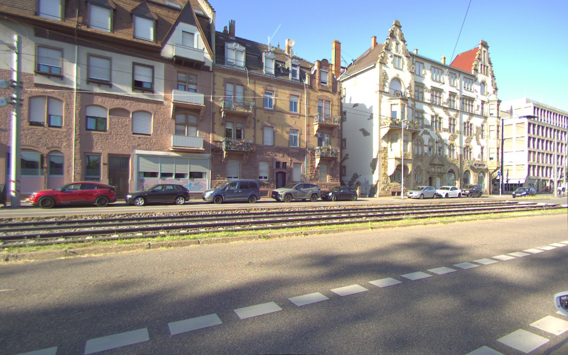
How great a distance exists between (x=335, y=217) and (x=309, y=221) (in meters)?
2.09

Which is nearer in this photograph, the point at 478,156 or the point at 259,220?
the point at 259,220

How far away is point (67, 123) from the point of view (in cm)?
2086

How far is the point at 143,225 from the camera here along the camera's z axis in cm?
978

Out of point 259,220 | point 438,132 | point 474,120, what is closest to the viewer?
point 259,220

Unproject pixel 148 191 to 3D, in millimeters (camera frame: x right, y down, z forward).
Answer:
(-9059, 764, 19121)

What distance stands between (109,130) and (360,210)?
19.2 m

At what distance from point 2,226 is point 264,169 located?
20.6 m

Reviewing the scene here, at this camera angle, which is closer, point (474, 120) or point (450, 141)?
point (450, 141)

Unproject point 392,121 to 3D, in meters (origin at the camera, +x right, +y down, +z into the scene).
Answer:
(13.09, -6.88, 35.75)

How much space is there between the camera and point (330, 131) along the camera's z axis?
106 feet

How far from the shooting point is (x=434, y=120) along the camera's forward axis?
4253 centimetres

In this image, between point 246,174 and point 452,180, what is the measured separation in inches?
1344

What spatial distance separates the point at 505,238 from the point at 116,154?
24.3 m

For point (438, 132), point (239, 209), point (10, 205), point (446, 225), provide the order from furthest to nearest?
point (438, 132), point (10, 205), point (239, 209), point (446, 225)

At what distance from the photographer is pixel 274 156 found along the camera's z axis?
29.2 metres

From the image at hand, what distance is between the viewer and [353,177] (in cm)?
3930

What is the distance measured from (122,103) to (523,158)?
96416 mm

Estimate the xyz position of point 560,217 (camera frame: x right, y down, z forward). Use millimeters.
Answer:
(11891, 1597, 12630)

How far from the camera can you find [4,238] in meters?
7.62

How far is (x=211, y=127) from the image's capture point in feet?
84.9

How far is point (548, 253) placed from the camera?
248 inches
